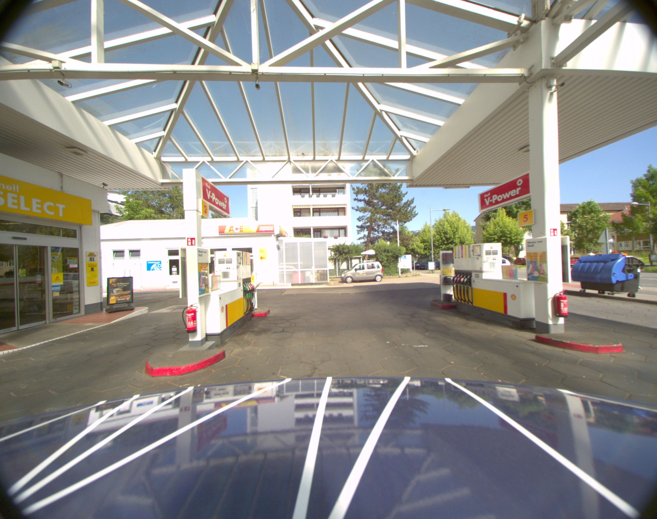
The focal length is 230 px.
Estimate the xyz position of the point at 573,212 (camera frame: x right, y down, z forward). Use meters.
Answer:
(52.31, -10.53, 49.43)

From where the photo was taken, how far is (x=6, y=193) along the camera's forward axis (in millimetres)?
5291

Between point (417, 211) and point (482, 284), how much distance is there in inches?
1084

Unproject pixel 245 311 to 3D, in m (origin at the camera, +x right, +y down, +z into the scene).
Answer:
(-2.30, 1.35, 6.29)

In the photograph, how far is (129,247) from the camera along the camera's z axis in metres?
15.7

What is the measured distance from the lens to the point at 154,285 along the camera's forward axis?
15806mm

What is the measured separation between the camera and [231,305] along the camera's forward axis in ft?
17.3

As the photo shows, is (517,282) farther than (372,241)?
No

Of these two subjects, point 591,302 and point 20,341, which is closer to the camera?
point 20,341

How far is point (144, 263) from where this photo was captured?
51.7 ft

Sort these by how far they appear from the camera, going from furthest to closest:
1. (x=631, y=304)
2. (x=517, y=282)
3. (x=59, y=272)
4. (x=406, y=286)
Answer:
(x=406, y=286)
(x=631, y=304)
(x=59, y=272)
(x=517, y=282)

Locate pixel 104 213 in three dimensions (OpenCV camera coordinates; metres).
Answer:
(-7.61, -1.63, 7.78)

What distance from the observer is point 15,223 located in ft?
18.5

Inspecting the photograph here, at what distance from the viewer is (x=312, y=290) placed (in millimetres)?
14751

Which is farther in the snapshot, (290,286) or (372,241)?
(372,241)

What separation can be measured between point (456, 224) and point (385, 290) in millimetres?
23326

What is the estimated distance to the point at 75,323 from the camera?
22.7ft

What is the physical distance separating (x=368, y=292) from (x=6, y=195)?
42.3 feet

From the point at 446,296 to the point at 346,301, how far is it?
4.18 meters

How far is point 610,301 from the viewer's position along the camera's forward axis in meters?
7.78

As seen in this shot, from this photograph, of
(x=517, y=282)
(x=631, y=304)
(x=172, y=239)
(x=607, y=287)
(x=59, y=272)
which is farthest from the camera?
(x=172, y=239)

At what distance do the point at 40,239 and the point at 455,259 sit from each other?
13153 mm

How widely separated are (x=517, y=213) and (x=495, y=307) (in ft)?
197
